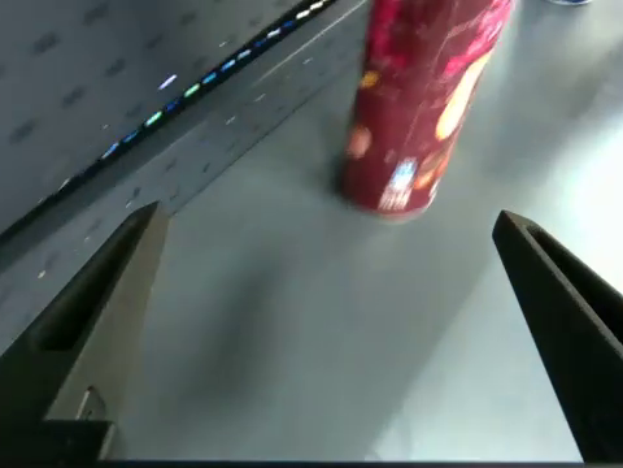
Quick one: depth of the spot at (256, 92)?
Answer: About 28.1 centimetres.
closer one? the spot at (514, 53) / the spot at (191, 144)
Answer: The spot at (191, 144).
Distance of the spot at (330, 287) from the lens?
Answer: About 24.6 centimetres.
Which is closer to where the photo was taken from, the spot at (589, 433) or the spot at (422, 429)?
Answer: The spot at (589, 433).
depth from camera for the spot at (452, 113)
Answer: About 20.4 centimetres.
